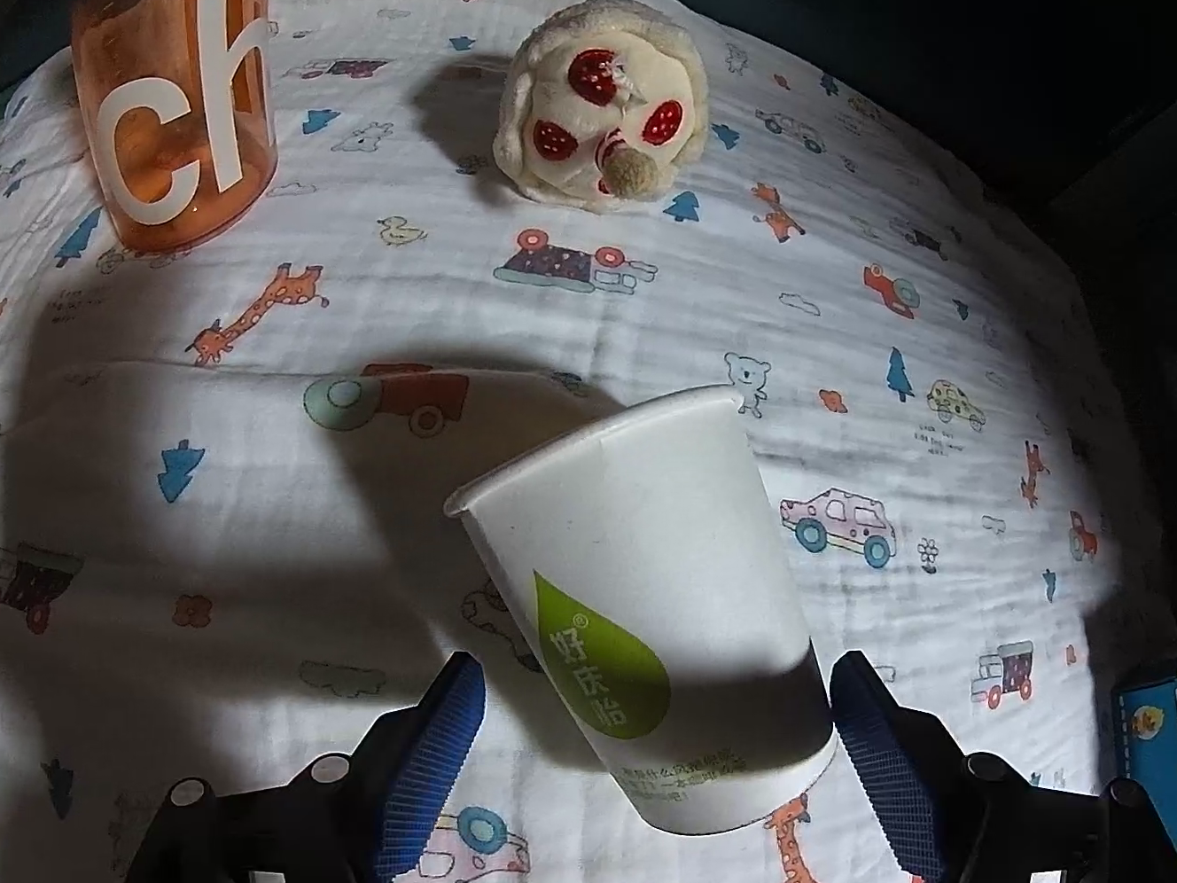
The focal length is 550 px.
**Question:** Sweeping upward from the bottom border of the picture, would the cream plush toy be reached before the white paper cup?
**Answer:** no

**Question:** A shout from the camera bounces off each object. Which of the white paper cup or the cream plush toy sends its echo back quicker?
**Answer:** the white paper cup

